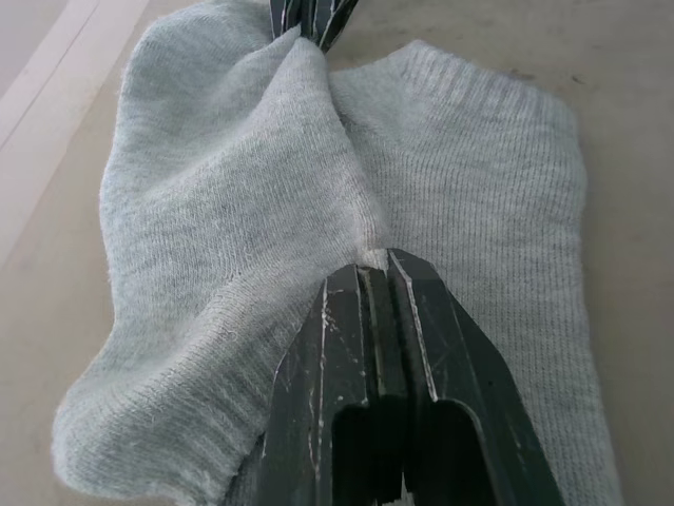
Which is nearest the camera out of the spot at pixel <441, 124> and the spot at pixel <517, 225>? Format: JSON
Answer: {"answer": "spot at pixel <517, 225>"}
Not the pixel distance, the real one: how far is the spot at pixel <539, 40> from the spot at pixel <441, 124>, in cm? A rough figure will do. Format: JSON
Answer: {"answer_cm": 5}
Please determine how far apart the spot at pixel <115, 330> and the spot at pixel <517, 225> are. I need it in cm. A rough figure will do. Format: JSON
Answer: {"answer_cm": 10}
